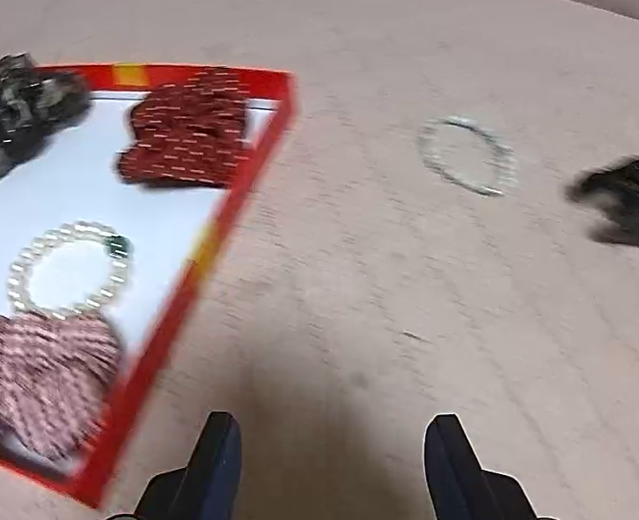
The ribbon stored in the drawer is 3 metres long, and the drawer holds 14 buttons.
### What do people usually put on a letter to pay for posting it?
A postage stamp

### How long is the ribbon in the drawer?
The ribbon is 3 metres long.

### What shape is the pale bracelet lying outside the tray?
A round ring

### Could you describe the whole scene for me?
A white tray with a red rim sits on a pale beige surface, holding fabric scrunchies and a pearly beaded bracelet. Another pale bracelet and a blurry black item lie outside the tray on the right. Two dark gripper fingers reach in from the bottom edge.

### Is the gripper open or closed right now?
Open

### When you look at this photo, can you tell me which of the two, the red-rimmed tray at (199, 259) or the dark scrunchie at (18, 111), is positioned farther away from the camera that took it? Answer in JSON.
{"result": "dark scrunchie"}

